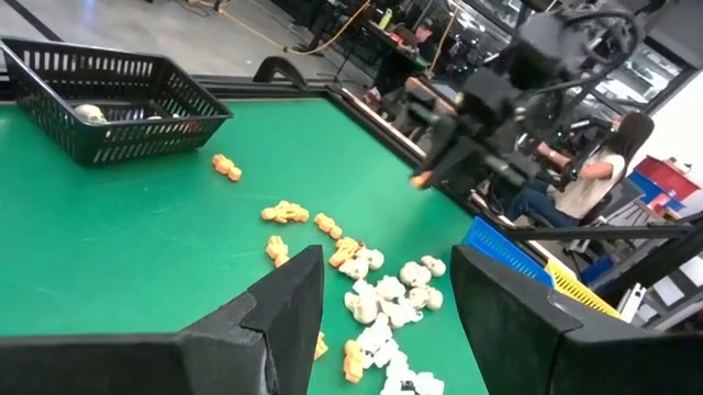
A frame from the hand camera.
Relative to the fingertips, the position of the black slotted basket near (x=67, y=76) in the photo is higher.
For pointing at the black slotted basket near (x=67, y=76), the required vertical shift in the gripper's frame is up.
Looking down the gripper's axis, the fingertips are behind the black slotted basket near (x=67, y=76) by 0.23m.
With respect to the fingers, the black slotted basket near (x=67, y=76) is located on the left.
